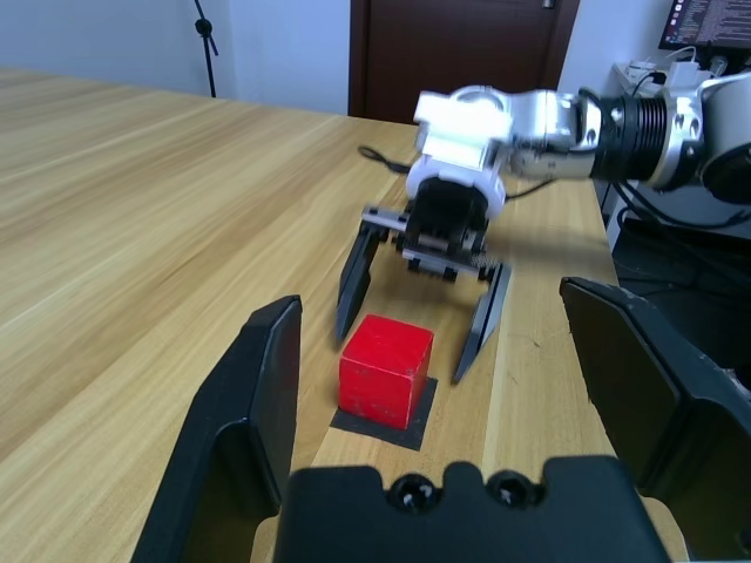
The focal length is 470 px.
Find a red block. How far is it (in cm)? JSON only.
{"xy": [384, 360], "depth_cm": 23.8}
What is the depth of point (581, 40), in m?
1.61
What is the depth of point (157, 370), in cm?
26.8
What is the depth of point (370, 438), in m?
0.24
